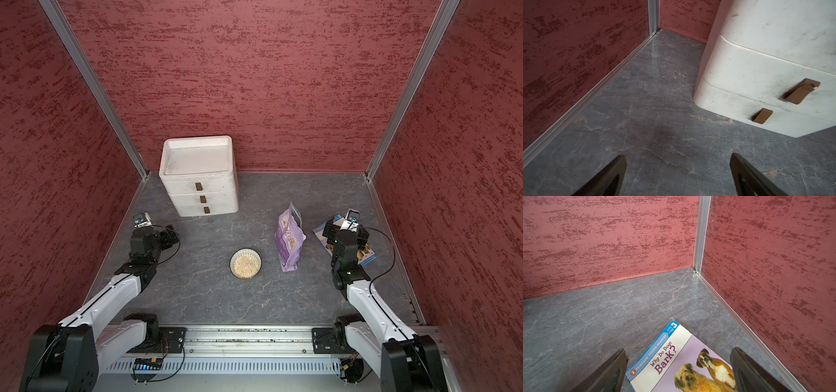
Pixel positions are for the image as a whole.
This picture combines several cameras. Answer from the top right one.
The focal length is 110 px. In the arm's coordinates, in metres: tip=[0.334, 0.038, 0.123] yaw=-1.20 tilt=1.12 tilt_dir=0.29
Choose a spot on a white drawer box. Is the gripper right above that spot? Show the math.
White drawer box: at (760, 59)
Where the gripper would land: (667, 172)
Error right in the image ≈ 0.105 m
Error up in the image ≈ 0.107 m
Image right, in the arm's axes = (cos(yaw), sin(yaw)) = (cos(-1.20), sin(-1.20)) = (0.362, -0.932)
Image up, in the arm's axes = (-sin(yaw), cos(yaw)) = (0.932, 0.362)
Move = error right × image right + error up × image up = 0.105 × (0.362, -0.932) + 0.107 × (0.932, 0.362) = (0.138, -0.059) m
Target = tip + move = (0.334, 0.038) + (0.138, -0.059) = (0.472, -0.021) m
Length of the move = √(0.138² + (-0.059)²) = 0.150 m
Lined up (within 0.02 m)? 0.150 ≥ 0.02, so no
